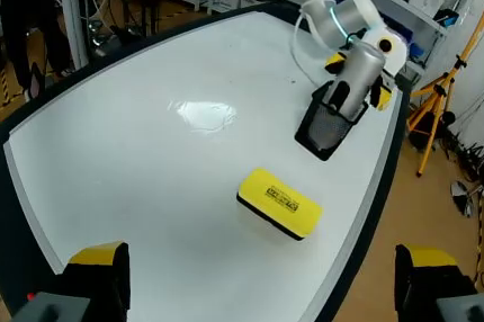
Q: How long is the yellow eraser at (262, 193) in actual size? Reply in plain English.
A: Roughly 108 mm at its longest.
